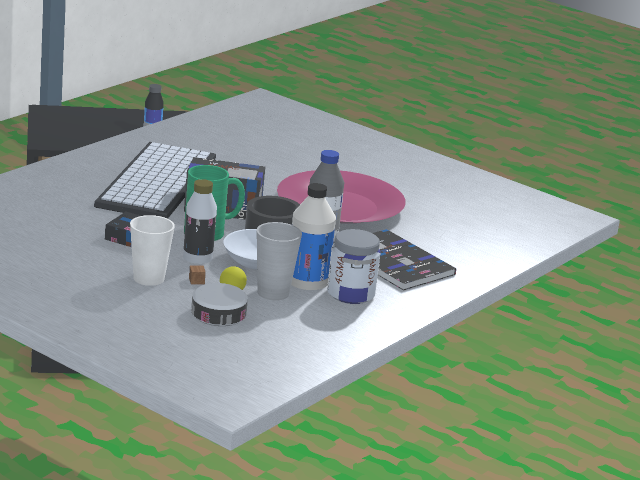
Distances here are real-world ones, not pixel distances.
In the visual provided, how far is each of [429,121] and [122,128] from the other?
195.5 centimetres

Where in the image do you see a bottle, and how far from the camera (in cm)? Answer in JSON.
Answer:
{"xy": [314, 239], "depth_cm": 276.7}

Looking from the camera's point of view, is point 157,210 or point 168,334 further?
point 157,210

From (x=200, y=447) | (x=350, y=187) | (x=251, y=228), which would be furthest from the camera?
(x=200, y=447)

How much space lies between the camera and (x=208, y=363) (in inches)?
100.56

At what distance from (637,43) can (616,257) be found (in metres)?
2.195

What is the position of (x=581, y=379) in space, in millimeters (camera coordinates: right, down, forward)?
(679, 362, 4557)

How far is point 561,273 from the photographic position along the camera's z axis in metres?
5.136

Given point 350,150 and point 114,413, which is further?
point 114,413

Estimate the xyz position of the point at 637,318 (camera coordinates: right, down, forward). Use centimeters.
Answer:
(88.9, 22.0, 491.6)

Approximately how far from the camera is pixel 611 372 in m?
4.609

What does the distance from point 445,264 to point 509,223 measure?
0.259 m

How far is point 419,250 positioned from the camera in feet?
9.689

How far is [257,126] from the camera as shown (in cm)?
343.5

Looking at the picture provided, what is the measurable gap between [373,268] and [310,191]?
0.513 ft

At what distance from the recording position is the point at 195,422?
7.955 feet

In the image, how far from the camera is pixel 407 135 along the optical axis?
19.788ft

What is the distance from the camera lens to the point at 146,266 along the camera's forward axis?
9.004 feet
